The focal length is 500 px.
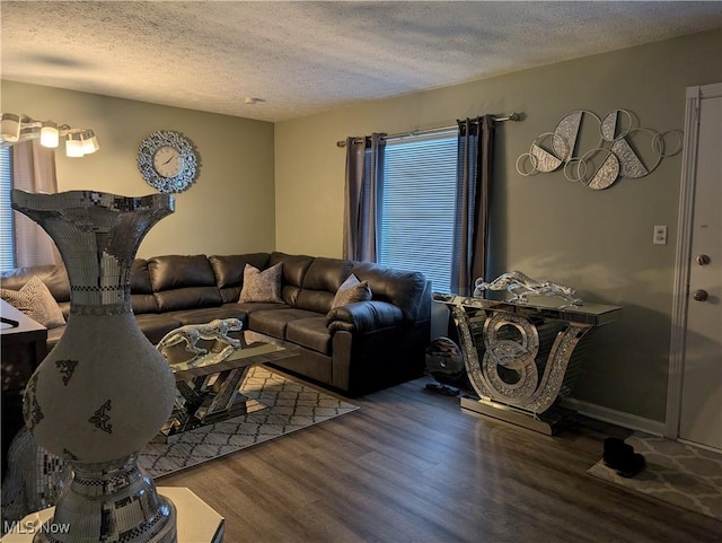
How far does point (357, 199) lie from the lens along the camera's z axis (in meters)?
5.05

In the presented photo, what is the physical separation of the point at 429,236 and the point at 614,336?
5.90ft

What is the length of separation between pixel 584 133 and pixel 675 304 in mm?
1281

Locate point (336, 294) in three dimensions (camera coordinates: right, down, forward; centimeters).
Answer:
(-22, 21, 454)

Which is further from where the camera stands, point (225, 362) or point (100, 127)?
point (100, 127)

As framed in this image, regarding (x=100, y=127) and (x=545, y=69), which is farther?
(x=100, y=127)

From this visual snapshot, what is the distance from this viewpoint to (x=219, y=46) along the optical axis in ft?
10.9

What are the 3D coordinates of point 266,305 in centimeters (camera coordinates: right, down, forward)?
(-96, 34, 507)

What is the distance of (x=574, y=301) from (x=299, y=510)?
213cm

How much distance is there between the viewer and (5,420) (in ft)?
4.64

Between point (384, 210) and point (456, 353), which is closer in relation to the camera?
point (456, 353)

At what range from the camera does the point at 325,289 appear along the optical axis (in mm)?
4914

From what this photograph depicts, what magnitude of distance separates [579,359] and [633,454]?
69cm

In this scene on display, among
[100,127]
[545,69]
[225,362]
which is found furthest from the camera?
[100,127]

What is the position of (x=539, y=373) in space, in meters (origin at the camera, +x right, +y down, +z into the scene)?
(1.16, 0.66, 3.23)

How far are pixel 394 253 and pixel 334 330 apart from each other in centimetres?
135

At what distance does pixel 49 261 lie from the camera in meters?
4.54

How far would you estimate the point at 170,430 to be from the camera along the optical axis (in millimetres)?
3098

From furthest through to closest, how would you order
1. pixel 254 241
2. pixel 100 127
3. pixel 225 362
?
pixel 254 241, pixel 100 127, pixel 225 362

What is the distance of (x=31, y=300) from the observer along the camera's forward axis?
377 cm

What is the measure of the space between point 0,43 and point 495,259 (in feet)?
12.5

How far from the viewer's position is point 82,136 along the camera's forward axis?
3746 millimetres

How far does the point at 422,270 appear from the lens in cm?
469
